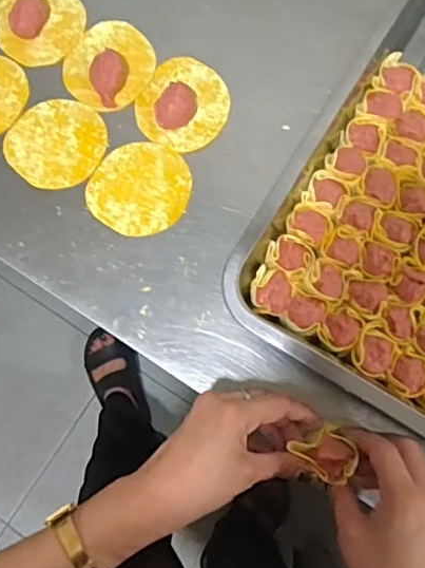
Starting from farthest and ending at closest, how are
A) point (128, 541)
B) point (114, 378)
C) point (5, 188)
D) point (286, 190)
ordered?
1. point (114, 378)
2. point (5, 188)
3. point (286, 190)
4. point (128, 541)

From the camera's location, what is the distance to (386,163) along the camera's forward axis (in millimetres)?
460

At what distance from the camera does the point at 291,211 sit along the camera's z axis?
461 mm

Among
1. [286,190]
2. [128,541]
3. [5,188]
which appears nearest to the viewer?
[128,541]

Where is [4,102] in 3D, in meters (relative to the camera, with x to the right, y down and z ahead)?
(-0.186, -0.162, 0.530)

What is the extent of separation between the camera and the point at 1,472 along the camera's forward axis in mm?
1210

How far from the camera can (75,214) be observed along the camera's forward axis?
0.506 m

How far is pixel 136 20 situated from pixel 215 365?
12.62 inches

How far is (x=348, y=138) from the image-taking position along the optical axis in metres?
0.469

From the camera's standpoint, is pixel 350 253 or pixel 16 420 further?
pixel 16 420

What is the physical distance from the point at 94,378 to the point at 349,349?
85.0 cm

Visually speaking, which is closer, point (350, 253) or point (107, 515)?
point (107, 515)

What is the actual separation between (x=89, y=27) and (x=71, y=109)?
8.3 cm

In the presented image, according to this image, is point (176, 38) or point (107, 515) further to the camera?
point (176, 38)

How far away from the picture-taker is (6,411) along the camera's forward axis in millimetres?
1287

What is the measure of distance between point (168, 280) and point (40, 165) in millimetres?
154

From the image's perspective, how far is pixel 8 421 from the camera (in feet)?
4.199

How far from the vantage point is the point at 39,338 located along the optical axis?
1322 millimetres

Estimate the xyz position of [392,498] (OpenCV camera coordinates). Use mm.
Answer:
(111, 132, 367)

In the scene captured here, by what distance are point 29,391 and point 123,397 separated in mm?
242

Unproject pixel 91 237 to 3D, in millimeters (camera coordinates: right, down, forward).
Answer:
(-102, -40, 500)

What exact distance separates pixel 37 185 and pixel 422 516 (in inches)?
15.32

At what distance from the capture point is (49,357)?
4.293 ft
